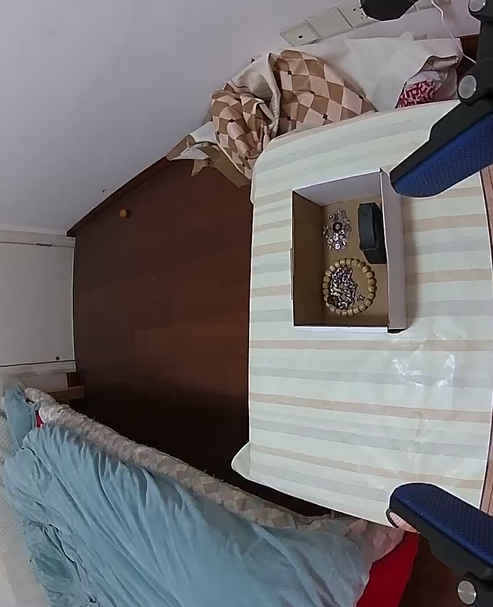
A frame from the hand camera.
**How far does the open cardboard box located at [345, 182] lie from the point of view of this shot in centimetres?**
39.0 centimeters.

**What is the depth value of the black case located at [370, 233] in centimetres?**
37.5 centimeters.

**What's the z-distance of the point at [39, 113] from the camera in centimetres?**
93.3 centimeters.

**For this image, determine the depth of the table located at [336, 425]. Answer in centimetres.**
44.6 centimeters.

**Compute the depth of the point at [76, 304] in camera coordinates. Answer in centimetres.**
223.9 centimeters.

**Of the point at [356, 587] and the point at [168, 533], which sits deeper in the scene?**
The point at [168, 533].

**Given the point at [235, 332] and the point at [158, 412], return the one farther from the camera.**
The point at [158, 412].

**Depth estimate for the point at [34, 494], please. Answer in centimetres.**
115.4 centimeters.

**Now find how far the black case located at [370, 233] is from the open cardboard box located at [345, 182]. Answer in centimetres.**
7.2 centimeters.

